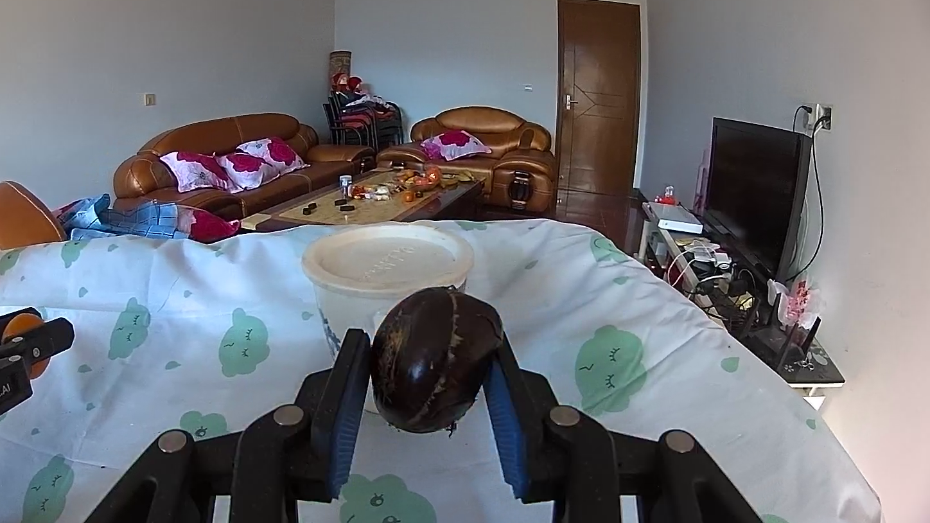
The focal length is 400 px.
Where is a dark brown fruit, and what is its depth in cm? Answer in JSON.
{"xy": [433, 347], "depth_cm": 9.7}
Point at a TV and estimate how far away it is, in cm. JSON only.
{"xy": [758, 165], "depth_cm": 100.8}
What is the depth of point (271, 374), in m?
0.256
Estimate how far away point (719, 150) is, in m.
1.334
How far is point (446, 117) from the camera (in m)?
3.766
